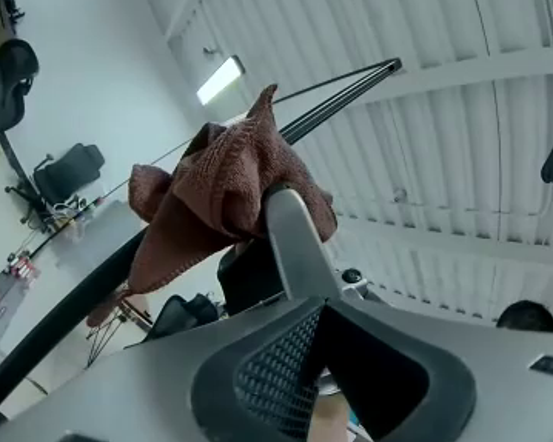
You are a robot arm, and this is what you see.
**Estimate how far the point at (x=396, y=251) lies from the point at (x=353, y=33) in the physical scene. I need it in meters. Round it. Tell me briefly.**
Just about 2.4 metres.

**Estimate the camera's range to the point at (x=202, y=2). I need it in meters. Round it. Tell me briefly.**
The camera is 2.0 metres from the point at (x=202, y=2).

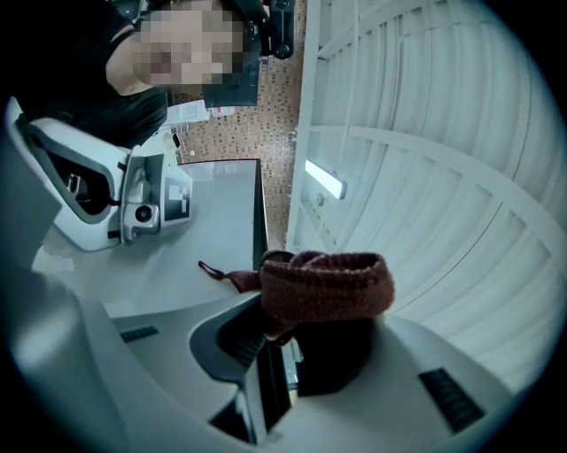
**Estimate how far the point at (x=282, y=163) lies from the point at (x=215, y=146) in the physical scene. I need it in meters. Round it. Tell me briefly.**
Just about 1.3 metres.

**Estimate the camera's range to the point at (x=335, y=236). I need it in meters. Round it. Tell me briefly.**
The camera is 2.1 metres from the point at (x=335, y=236).

